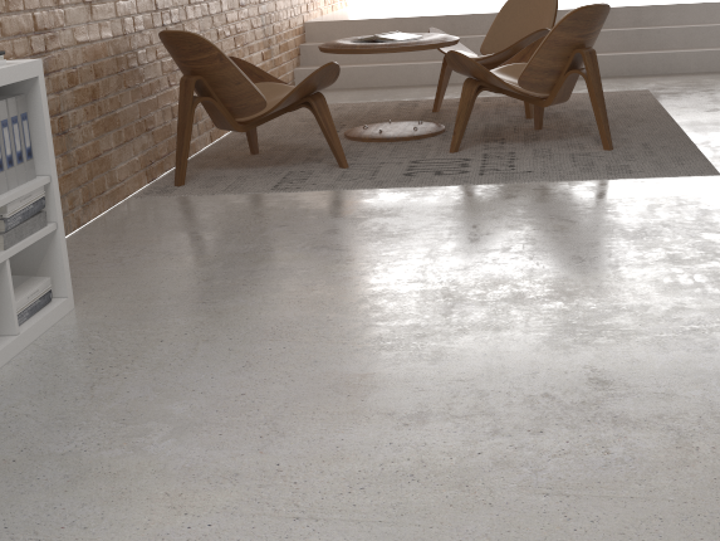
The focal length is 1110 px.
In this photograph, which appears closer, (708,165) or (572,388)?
(572,388)

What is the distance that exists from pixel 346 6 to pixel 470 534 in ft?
33.1

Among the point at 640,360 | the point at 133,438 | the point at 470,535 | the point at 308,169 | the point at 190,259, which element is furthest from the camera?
the point at 308,169

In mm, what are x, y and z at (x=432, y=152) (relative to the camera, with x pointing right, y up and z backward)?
(388, 627, -5903)

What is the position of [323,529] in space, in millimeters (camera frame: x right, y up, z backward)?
(-67, -490, -2175)

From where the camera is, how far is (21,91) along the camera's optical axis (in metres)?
3.46

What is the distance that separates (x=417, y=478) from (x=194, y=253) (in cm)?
210

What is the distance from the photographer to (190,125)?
5449 millimetres

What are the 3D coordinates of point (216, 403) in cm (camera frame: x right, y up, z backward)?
(-35, -32, -282)

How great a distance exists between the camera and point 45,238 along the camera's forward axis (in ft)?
11.8

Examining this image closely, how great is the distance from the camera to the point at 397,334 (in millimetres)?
3200

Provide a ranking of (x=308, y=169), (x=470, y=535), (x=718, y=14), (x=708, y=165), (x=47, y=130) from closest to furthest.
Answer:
(x=470, y=535)
(x=47, y=130)
(x=708, y=165)
(x=308, y=169)
(x=718, y=14)

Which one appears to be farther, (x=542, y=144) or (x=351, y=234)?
(x=542, y=144)

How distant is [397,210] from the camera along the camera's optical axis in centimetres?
467

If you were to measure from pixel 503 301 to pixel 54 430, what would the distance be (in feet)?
4.47

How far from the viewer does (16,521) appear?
232cm

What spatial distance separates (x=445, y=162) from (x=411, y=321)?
2.43 meters

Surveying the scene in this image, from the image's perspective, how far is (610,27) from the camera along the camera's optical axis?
9082mm

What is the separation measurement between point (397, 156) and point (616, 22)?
4.02 m

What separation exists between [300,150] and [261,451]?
12.7 ft

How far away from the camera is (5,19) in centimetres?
413

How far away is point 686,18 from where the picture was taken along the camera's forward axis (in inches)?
353

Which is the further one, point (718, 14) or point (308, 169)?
point (718, 14)
